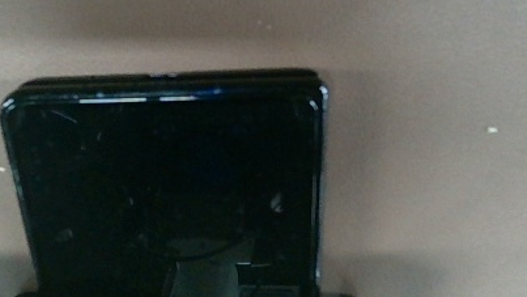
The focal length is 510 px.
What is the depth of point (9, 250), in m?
0.135
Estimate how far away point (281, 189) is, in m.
0.116
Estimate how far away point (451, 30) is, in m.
0.111
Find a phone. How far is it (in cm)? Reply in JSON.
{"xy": [168, 189], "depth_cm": 11.7}
